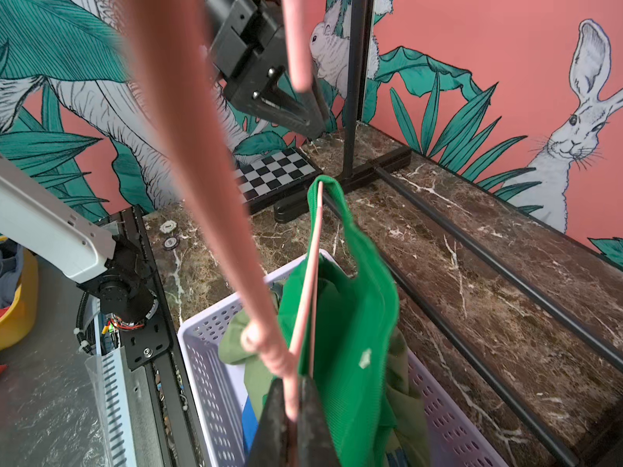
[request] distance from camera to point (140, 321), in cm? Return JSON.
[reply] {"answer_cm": 43.4}
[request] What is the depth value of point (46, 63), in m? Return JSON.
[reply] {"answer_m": 0.427}
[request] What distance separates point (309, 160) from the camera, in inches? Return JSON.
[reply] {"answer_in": 27.7}
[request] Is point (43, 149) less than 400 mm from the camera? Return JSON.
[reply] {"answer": false}
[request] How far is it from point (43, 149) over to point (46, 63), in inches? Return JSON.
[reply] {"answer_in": 6.1}
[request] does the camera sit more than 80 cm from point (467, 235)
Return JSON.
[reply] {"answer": false}
